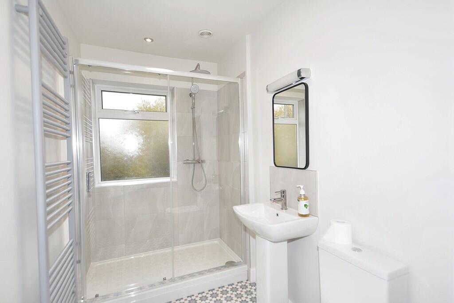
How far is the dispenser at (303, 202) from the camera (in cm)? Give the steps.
Opposite edges: (302, 185), (303, 217)
Actual span ≈ 20.8 cm
Span in the image = √((303 − 302)² + (217 − 185)²) = 32 px
Focal length ≈ 190 px
Distance from the camera = focal length × actual span ÷ span in the image = 190 × 20.8 ÷ 32 = 123.5 cm
